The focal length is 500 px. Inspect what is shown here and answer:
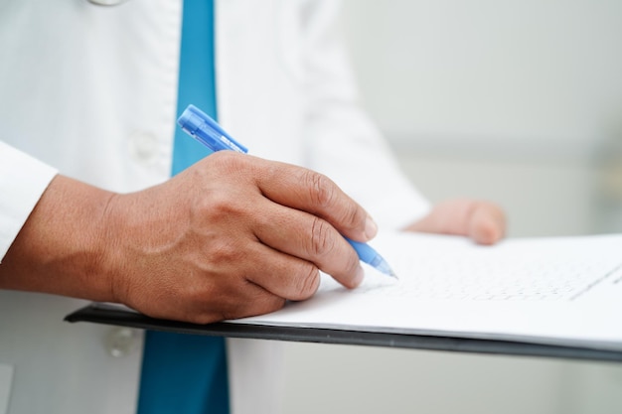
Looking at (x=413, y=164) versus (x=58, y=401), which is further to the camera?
(x=413, y=164)

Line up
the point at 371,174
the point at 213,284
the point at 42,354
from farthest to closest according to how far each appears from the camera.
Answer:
the point at 371,174 > the point at 42,354 > the point at 213,284

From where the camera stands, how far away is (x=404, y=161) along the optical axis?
133 cm

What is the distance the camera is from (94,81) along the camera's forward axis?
48 centimetres

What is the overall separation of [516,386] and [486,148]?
25.0 inches

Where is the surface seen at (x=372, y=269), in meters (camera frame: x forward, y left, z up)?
(0.50, -0.06, -0.06)

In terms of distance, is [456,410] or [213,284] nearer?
[213,284]

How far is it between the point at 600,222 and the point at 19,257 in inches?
54.7

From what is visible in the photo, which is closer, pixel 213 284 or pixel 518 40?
pixel 213 284

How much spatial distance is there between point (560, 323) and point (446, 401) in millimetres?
1116

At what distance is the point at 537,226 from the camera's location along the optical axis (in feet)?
4.43

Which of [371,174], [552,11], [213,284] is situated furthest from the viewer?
[552,11]

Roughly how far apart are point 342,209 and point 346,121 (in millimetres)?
481

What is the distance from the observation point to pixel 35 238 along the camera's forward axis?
0.37m

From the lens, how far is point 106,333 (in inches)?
18.9

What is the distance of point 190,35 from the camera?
0.57 m

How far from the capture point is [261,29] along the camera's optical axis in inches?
25.6

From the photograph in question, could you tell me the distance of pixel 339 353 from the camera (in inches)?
50.6

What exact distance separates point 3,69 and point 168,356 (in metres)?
0.31

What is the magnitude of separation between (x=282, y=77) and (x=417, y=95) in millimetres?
734

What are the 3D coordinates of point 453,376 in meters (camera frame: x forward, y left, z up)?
(1.31, -0.37, -0.44)

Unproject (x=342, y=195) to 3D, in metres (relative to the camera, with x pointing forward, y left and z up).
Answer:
(0.38, -0.02, 0.01)

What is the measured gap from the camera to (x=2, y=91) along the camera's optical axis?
44 centimetres
